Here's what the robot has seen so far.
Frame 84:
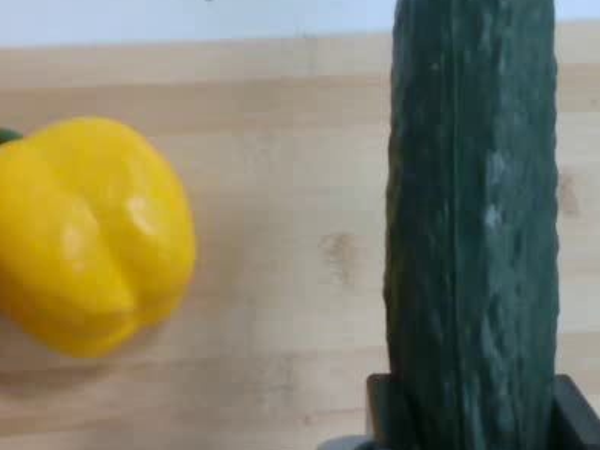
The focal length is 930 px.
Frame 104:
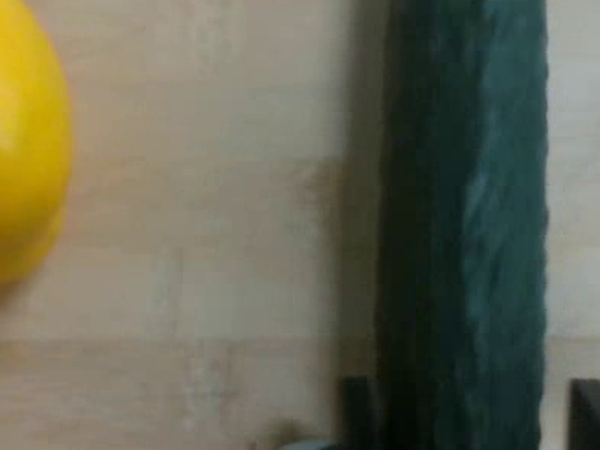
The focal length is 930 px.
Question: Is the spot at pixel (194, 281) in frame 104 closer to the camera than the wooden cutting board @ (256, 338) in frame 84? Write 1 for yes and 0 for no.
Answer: 1

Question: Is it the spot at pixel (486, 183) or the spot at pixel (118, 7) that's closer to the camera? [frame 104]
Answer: the spot at pixel (486, 183)

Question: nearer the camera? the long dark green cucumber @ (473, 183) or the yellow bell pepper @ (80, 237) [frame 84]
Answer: the long dark green cucumber

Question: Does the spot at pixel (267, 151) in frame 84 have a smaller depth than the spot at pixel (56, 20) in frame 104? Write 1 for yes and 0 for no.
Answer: 0

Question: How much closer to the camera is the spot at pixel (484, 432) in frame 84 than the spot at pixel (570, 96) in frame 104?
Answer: 10.1 centimetres

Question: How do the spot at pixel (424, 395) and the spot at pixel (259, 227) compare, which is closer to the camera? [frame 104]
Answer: the spot at pixel (424, 395)

